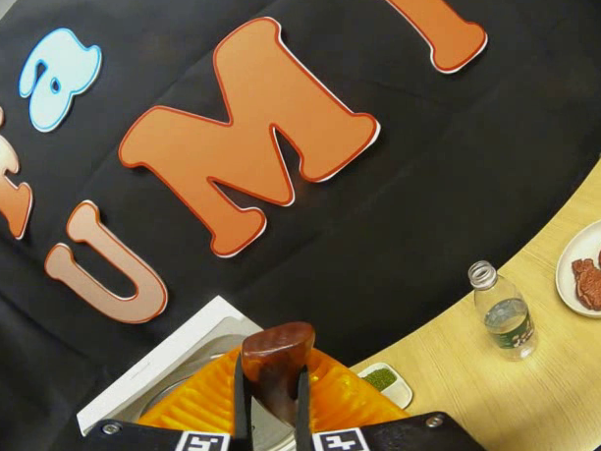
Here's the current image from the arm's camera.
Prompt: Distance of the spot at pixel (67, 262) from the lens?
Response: 57.6cm.

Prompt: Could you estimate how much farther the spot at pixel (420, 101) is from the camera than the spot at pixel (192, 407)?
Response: 36.9cm.

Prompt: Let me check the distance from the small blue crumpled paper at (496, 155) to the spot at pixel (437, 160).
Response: Not in this picture.

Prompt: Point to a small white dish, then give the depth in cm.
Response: (383, 380), 52.0cm

